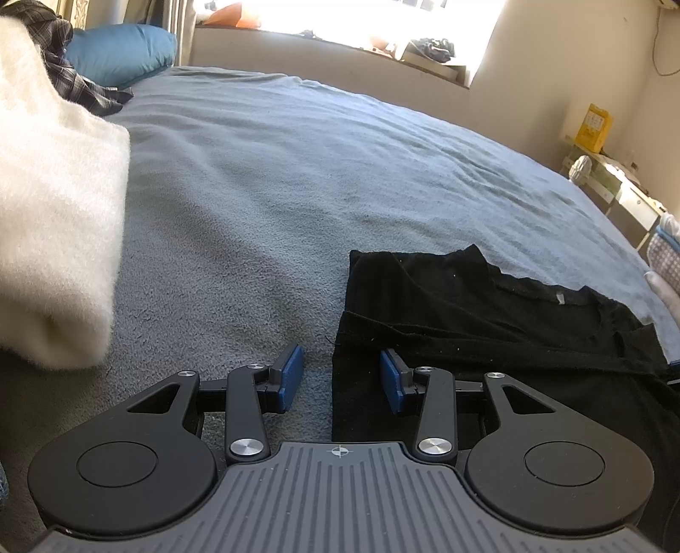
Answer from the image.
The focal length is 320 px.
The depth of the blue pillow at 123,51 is 39.3 cm.
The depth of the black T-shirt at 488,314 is 20.9 cm.
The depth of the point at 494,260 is 26.8 cm.
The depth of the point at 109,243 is 13.3 cm.
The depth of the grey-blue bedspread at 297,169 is 29.8 cm.
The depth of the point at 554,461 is 4.9 cm.
